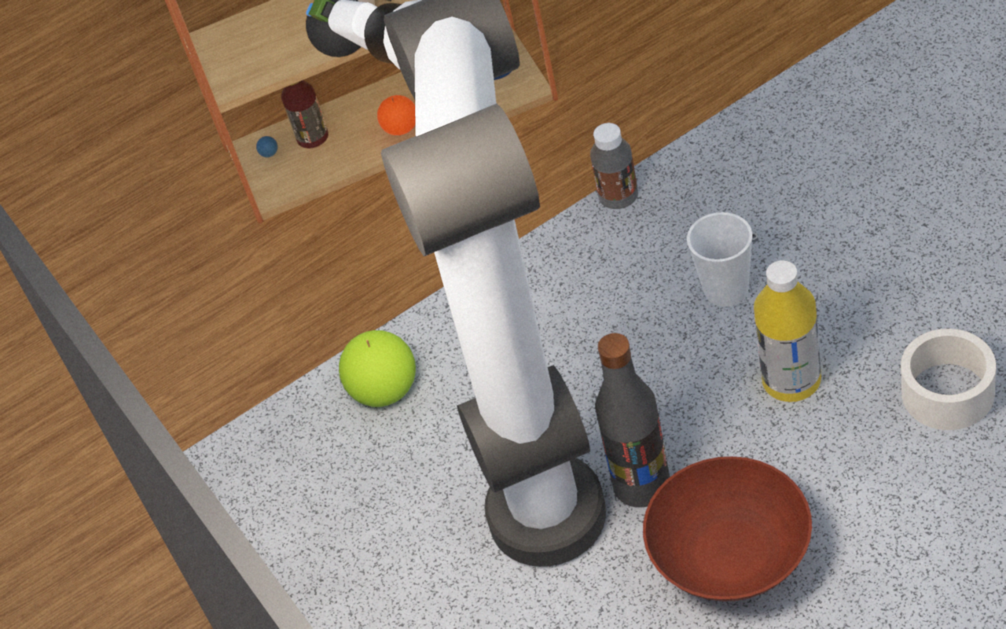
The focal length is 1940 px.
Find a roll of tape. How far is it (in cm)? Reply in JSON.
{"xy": [953, 354], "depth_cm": 201.4}
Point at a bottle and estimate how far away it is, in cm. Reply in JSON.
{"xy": [629, 426], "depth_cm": 187.5}
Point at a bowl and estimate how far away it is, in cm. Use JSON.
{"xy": [727, 528], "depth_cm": 194.3}
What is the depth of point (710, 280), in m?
2.09
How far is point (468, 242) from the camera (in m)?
1.57
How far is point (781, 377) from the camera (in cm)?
200.2
